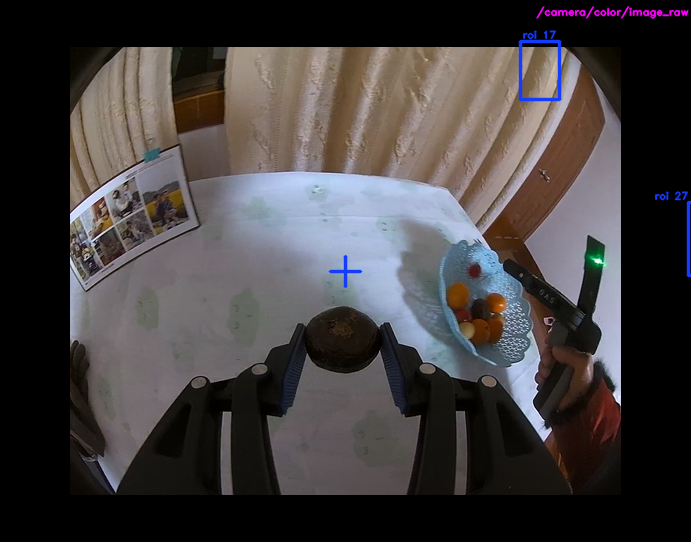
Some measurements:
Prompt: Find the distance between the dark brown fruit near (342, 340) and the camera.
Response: About 10.3 centimetres.

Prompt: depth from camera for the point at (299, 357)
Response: About 9.3 centimetres.

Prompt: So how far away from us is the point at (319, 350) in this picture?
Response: About 10.0 centimetres.

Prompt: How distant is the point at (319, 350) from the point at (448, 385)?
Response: About 6.3 centimetres.

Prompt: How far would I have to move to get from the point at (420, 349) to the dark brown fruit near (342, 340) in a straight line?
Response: About 19.1 centimetres.

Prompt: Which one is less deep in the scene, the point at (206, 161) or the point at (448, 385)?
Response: The point at (448, 385).

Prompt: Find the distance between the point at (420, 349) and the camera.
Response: About 25.2 centimetres.

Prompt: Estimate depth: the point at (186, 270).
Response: About 24.0 centimetres.

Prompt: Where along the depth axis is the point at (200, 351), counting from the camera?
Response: About 19.2 centimetres.

